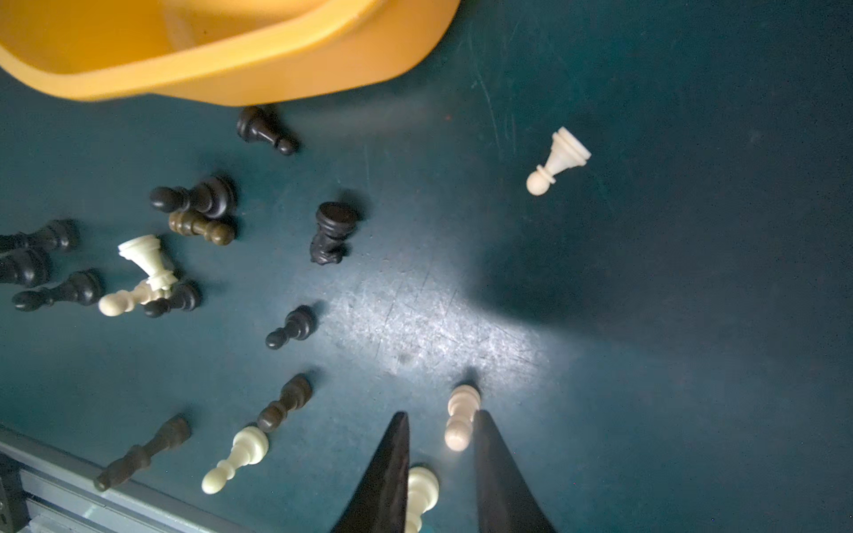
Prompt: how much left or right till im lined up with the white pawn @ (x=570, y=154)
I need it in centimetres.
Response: 5.2 cm right.

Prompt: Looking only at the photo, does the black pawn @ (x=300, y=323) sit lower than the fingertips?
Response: No.

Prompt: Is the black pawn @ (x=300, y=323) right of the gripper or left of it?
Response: Left.

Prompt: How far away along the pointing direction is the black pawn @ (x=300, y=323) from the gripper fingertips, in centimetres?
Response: 6.7 cm.

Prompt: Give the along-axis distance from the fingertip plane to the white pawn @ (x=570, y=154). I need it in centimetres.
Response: 5.7 cm.

